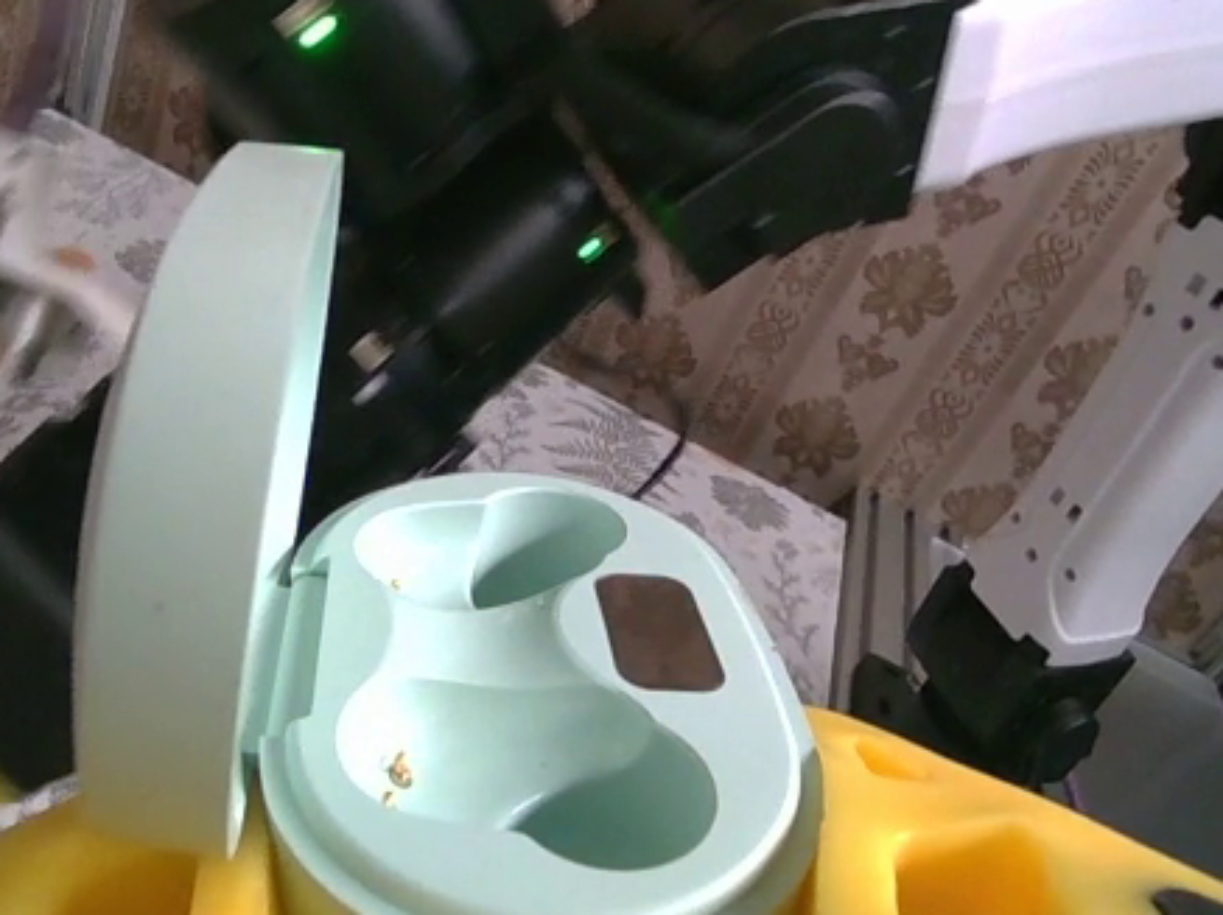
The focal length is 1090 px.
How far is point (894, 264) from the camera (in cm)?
77.5
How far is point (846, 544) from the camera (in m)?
0.772
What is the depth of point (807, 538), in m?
0.758
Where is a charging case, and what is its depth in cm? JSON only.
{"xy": [502, 698], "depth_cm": 8.0}
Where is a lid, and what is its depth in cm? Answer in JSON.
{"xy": [200, 474], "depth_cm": 6.2}
